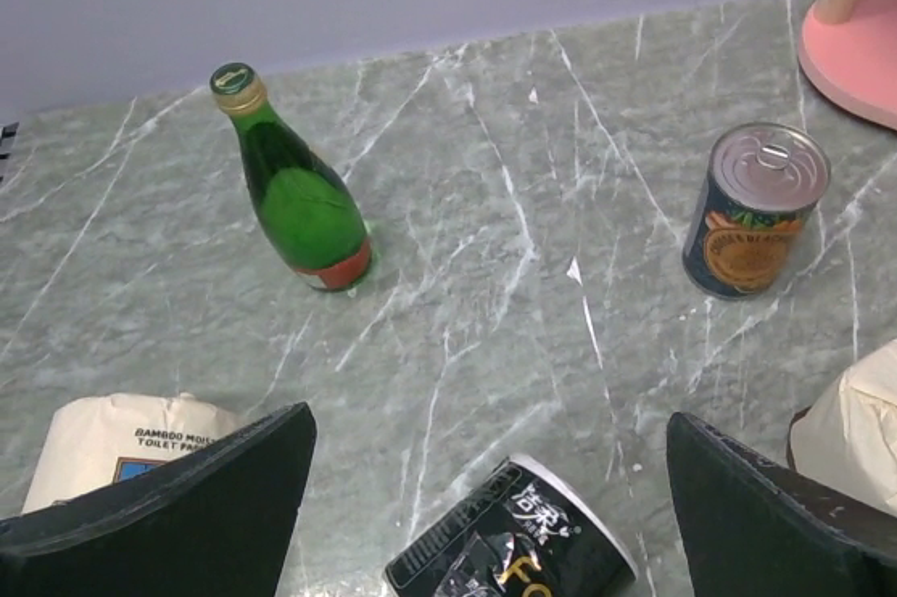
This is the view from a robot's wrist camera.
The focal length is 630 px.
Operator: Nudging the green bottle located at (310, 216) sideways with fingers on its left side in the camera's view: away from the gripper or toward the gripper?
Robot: Toward the gripper.
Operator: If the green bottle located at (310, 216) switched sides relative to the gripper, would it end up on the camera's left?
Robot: No.
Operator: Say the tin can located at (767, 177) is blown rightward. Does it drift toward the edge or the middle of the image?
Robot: The edge.
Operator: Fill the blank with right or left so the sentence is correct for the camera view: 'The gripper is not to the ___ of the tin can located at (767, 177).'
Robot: Right.
